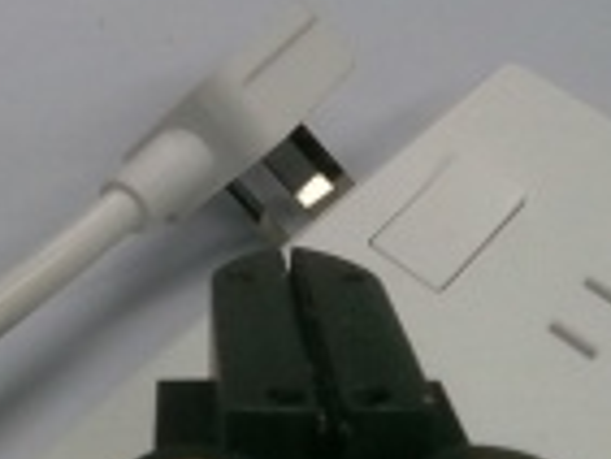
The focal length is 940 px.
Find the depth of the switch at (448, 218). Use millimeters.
The camera is 158 mm from the switch at (448, 218).

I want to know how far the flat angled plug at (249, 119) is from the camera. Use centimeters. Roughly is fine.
It's 15 cm away.

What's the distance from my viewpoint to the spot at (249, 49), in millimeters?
I'd say 158 mm.

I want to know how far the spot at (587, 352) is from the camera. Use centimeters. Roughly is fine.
The depth is 15 cm.

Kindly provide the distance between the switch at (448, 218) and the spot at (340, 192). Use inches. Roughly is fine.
Around 1 in.

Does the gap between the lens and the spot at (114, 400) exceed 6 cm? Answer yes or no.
yes

